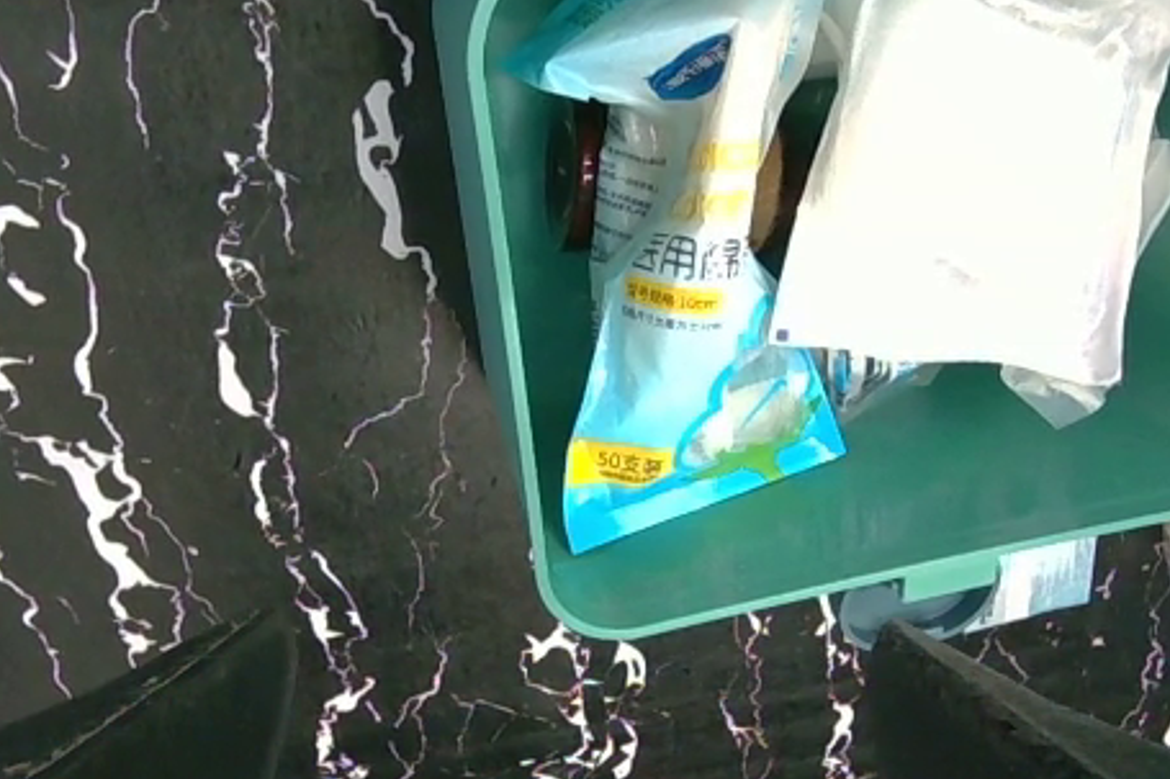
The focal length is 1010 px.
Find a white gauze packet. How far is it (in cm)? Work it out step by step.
Pixel: (968, 230)
Edges: (831, 116), (1143, 170)
Span in the image = √((1143 − 831)² + (170 − 116)²) = 317 px
True span ≈ 7.7 cm
Depth = focal length × true span / span in the image = 1010 × 7.7 / 317 = 24.5 cm
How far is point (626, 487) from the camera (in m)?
0.273
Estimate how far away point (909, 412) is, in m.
0.325
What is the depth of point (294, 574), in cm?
36.6
